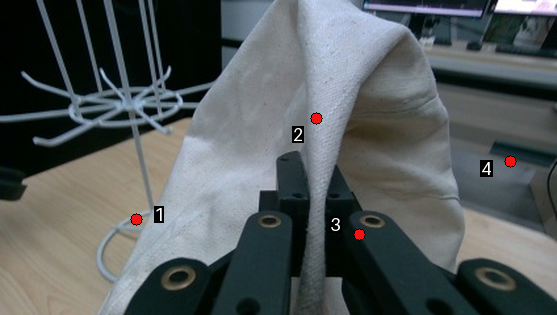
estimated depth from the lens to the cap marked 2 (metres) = 0.09
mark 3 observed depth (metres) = 0.07
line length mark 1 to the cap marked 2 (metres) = 0.41
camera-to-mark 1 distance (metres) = 0.42
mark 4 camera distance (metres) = 1.21
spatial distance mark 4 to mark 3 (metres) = 1.50
